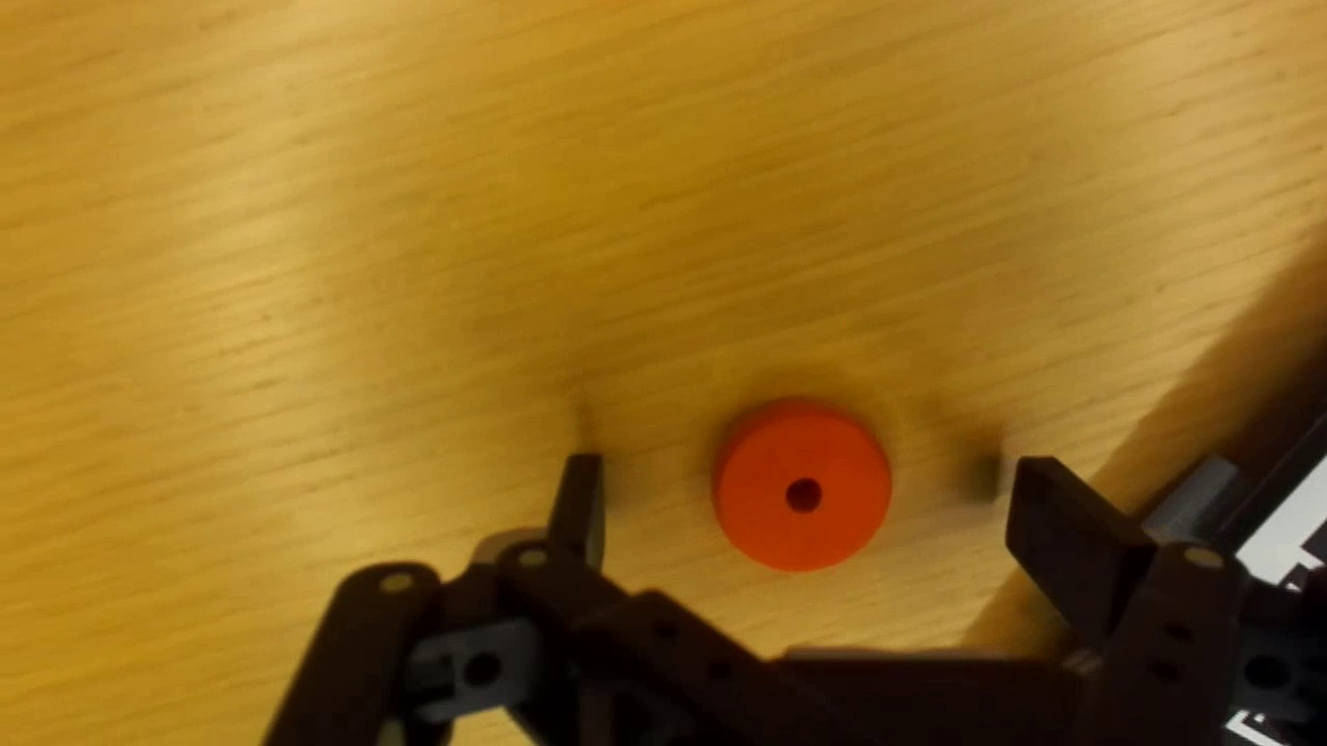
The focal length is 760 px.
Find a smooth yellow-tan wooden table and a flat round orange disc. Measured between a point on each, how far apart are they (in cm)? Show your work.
Smooth yellow-tan wooden table: pixel (415, 155), depth ≈ 14.3 cm
Flat round orange disc: pixel (829, 534), depth ≈ 15.7 cm
Offset in the image plane ≈ 10.9 cm
Depth offset = 15.7 - 14.3 = 1.4 cm
Total distance = √(offset in the image plane² + depth offset²) = √(10.9² + 1.4²) = 11.0 cm
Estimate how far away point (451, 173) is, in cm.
14.4
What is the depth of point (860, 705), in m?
0.087
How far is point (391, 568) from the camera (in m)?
0.108
